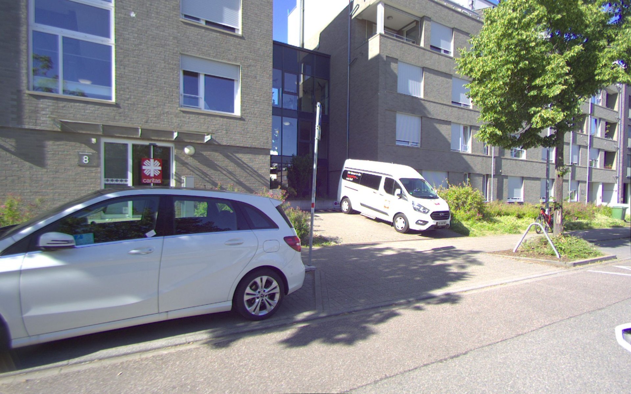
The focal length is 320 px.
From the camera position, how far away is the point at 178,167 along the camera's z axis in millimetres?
10898

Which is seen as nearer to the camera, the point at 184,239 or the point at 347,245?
the point at 184,239

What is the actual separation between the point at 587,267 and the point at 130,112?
13119 mm

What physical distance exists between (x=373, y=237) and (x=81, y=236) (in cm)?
838

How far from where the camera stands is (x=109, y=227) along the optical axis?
3.15m

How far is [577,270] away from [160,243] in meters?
8.44

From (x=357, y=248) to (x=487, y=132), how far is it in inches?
184

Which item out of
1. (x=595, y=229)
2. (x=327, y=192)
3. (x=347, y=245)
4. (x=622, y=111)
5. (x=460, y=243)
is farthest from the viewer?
(x=622, y=111)

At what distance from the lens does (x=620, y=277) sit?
260 inches

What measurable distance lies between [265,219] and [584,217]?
2230cm

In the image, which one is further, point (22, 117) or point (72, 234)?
point (22, 117)

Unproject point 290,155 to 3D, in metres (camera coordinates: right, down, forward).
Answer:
(-1.50, -2.33, 17.67)

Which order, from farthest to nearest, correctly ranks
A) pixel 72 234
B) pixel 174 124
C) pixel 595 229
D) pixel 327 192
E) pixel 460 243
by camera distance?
pixel 327 192
pixel 595 229
pixel 174 124
pixel 460 243
pixel 72 234

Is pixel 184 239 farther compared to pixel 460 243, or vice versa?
pixel 460 243

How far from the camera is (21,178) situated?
8927mm

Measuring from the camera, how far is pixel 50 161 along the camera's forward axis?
922 cm

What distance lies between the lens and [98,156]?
9841 mm

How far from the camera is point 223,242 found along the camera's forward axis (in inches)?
145

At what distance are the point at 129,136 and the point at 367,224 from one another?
27.9ft

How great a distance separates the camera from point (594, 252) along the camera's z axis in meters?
8.93

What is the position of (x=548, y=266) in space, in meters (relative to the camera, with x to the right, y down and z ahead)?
(5.27, 1.48, 7.39)

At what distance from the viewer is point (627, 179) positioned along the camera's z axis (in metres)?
34.6

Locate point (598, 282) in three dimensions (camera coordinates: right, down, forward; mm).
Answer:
(5328, 1522, 6132)
